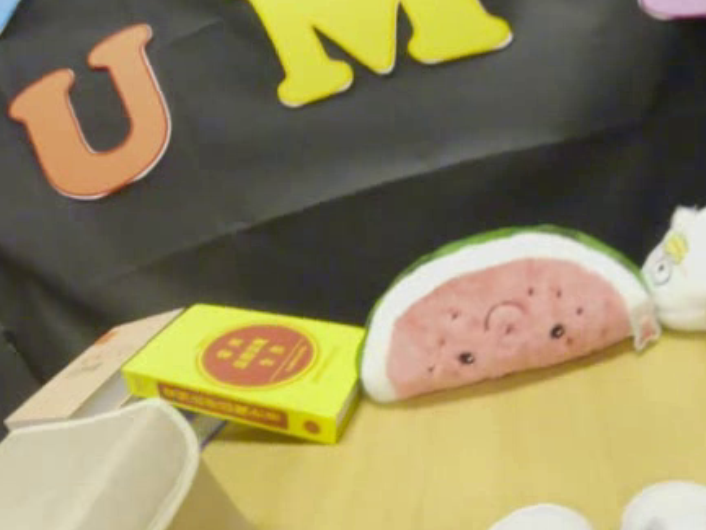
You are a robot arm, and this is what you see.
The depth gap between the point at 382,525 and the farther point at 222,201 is 48 centimetres.
